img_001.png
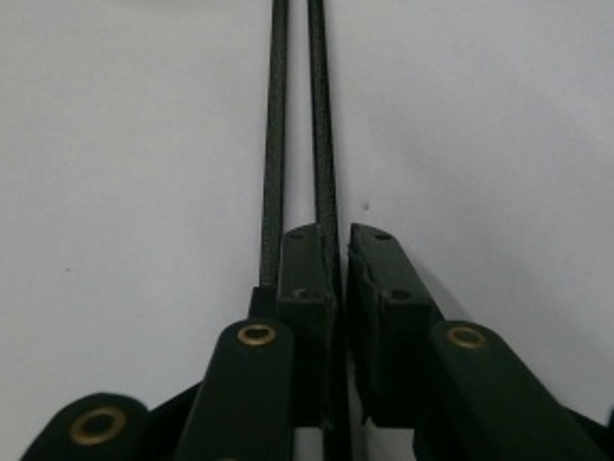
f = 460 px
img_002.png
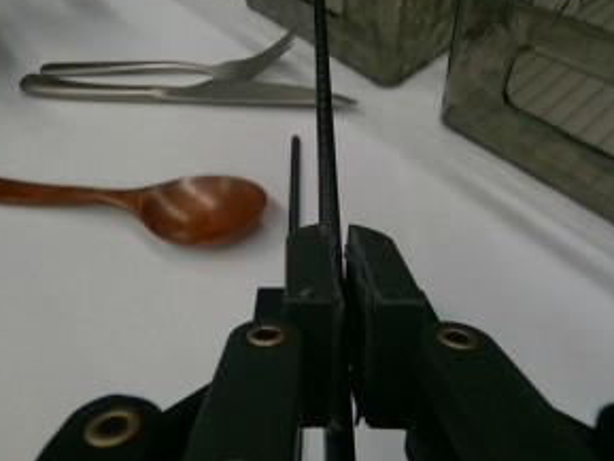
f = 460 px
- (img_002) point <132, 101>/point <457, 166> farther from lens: Point <132, 101>.
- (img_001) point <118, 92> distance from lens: 0.13 metres.
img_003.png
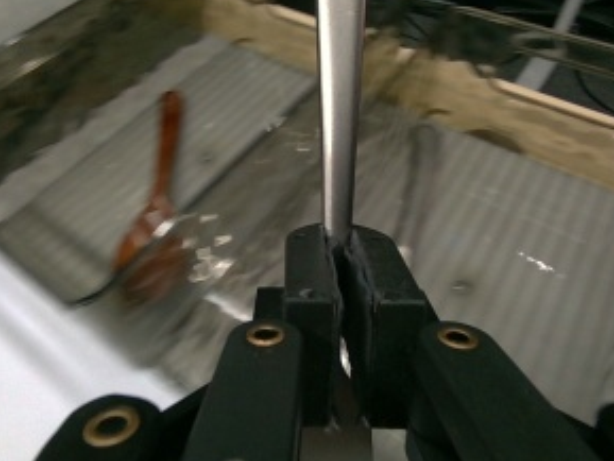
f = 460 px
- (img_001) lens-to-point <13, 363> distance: 0.11 metres.
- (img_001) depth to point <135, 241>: 0.11 metres.
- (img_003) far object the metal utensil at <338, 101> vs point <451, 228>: Point <451, 228>.
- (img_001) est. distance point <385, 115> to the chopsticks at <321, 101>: 0.02 metres.
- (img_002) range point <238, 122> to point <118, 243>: 0.10 metres.
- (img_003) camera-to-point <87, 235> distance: 0.28 metres.
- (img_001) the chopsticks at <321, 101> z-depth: 0.12 metres.
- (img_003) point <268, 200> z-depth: 0.24 metres.
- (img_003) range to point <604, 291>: 0.24 metres.
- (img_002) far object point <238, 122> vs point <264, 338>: Point <238, 122>.
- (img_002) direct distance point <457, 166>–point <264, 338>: 0.19 metres.
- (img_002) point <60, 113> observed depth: 0.29 metres.
